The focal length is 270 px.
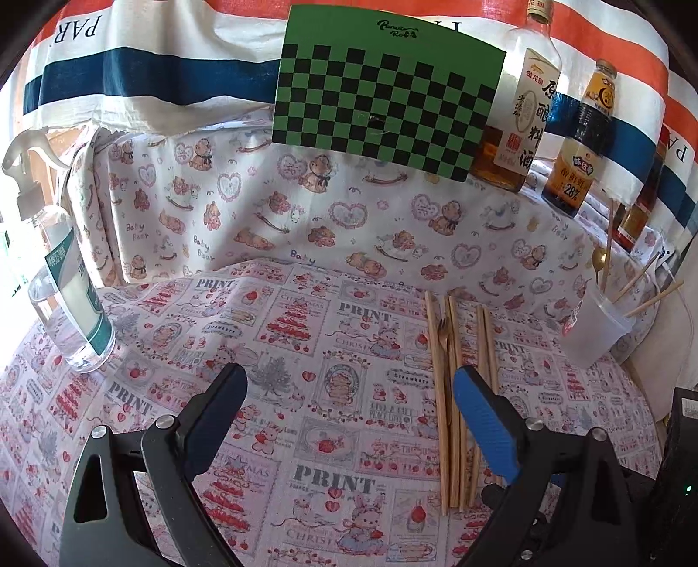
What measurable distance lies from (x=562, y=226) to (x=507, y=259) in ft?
0.275

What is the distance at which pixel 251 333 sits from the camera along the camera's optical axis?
22.5 cm

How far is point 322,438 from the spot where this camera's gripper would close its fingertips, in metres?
0.079

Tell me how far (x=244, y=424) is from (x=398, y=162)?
0.236 metres

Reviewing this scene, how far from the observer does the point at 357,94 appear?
0.166 m

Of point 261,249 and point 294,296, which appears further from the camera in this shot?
point 261,249

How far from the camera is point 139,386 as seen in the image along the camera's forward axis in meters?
0.163

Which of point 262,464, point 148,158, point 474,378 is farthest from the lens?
point 148,158

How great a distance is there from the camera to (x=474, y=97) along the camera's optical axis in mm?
152

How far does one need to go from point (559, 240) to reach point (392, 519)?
1.070 ft

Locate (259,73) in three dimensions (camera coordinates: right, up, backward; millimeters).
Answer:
(-94, 233, -206)

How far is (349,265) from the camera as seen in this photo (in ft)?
1.014

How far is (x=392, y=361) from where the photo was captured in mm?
230

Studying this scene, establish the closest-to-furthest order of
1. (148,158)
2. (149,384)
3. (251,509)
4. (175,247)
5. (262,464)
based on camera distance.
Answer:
1. (251,509)
2. (262,464)
3. (149,384)
4. (148,158)
5. (175,247)

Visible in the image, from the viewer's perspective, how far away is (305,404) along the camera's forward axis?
0.185m

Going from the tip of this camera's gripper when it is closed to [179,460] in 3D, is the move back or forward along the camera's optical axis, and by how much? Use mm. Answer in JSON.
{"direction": "back", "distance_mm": 77}

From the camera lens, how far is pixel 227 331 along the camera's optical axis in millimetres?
219

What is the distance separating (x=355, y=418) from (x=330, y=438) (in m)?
0.025

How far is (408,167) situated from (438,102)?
7.0 centimetres

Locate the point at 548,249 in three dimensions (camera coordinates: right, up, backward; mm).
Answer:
(241, 50, -253)

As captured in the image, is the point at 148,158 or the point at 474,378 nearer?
the point at 474,378

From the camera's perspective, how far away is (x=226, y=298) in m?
0.255

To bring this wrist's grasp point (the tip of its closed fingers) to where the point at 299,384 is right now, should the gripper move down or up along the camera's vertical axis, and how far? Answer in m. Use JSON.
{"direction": "down", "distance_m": 0.037}

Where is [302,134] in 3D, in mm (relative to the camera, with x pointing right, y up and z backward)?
(-37, 131, -195)

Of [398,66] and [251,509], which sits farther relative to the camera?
[398,66]

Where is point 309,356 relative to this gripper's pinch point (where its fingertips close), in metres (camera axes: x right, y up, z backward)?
(-0.031, -0.020, -0.088)

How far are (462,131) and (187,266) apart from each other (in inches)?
14.06
